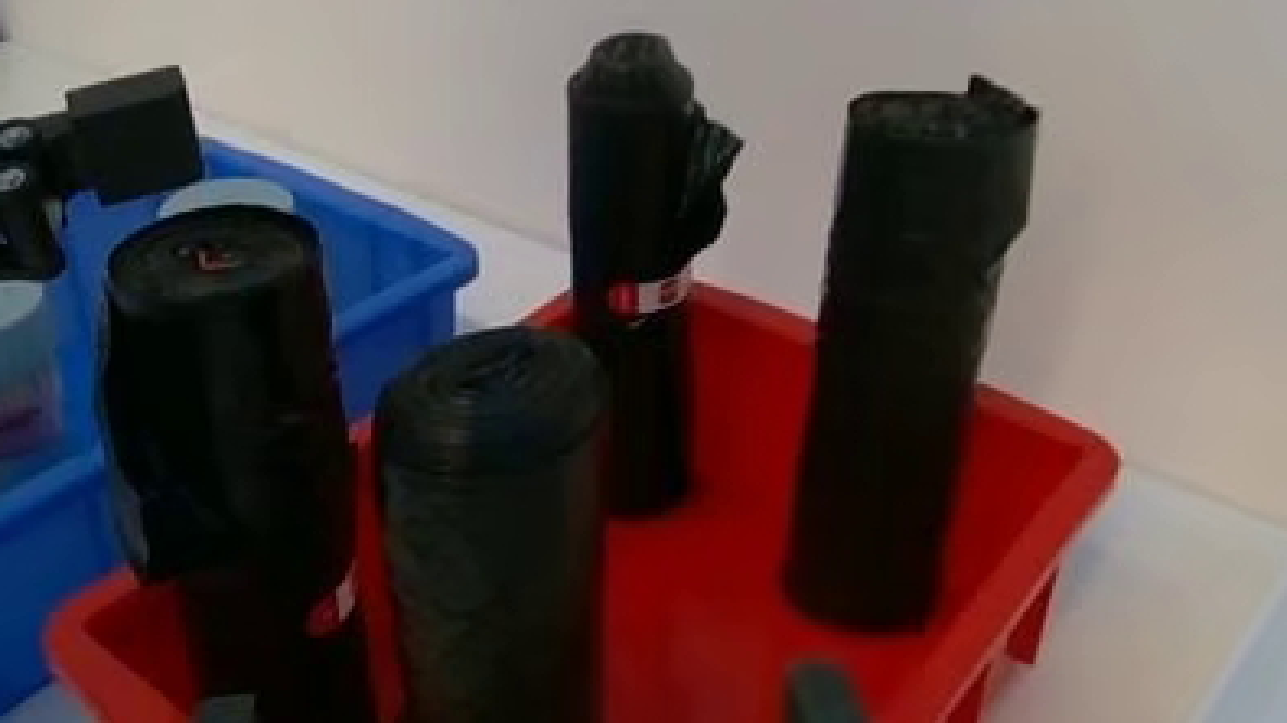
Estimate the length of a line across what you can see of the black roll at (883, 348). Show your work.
Real size ≈ 4.1 cm
Edge pixels: (820, 338), (978, 363)
Apparent size = sqrt((978 - 820)^2 + (363 - 338)^2) = 160 px
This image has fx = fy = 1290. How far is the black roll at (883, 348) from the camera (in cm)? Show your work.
Distance = focal length * real size / apparent size = 1290 * 4.1 / 160 = 33.1 cm
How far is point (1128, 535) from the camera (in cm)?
43.4
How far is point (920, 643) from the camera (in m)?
0.385
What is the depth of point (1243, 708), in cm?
25.0
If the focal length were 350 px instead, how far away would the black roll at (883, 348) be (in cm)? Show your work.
Distance = focal length * real size / apparent size = 350 * 4.1 / 160 = 9.0 cm
